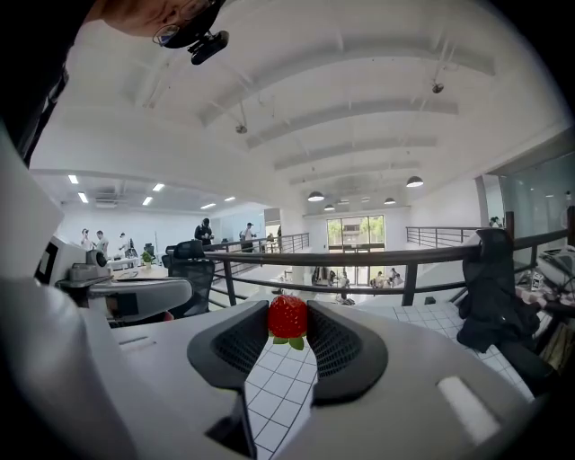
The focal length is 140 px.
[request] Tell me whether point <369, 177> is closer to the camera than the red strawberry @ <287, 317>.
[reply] Nope
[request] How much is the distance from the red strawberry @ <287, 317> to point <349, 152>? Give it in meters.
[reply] Approximately 4.664 m
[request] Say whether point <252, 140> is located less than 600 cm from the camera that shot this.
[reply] Yep
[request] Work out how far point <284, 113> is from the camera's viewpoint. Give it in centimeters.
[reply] Approximately 235.9 cm
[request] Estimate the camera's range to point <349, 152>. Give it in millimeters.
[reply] Approximately 3572 mm
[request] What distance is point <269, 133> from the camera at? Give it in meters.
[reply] Approximately 2.954 m
